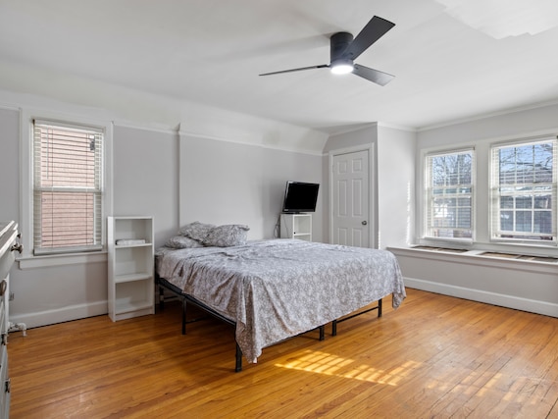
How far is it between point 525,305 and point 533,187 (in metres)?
1.56

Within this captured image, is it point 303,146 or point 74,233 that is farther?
point 303,146

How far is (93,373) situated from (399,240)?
176 inches

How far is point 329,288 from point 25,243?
10.4 feet

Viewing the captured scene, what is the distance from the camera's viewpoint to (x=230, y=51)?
2742mm

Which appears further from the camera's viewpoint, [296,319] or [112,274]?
[112,274]

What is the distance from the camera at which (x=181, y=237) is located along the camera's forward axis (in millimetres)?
3998

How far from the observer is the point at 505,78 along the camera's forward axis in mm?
3318

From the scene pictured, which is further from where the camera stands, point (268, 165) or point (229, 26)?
point (268, 165)

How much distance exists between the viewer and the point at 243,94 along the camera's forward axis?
382cm

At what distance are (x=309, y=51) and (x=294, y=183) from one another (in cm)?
254

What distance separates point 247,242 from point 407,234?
280cm

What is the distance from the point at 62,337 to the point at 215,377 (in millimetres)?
1797

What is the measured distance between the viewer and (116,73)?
317cm

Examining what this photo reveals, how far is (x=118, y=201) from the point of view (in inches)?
151

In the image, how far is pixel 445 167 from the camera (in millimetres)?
5112

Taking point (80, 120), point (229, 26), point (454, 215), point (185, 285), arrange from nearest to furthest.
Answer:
1. point (229, 26)
2. point (185, 285)
3. point (80, 120)
4. point (454, 215)

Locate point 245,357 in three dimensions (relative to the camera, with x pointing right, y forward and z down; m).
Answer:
(-0.26, 2.50, 1.17)

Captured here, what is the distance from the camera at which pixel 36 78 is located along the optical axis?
3.17 metres

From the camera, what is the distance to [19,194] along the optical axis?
3255 millimetres

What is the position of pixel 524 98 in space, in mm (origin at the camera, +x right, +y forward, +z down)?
(3046, 3912, -1376)

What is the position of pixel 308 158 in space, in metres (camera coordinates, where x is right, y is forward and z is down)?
(0.54, 5.77, -0.93)

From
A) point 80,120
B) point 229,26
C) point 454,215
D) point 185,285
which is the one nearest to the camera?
point 229,26
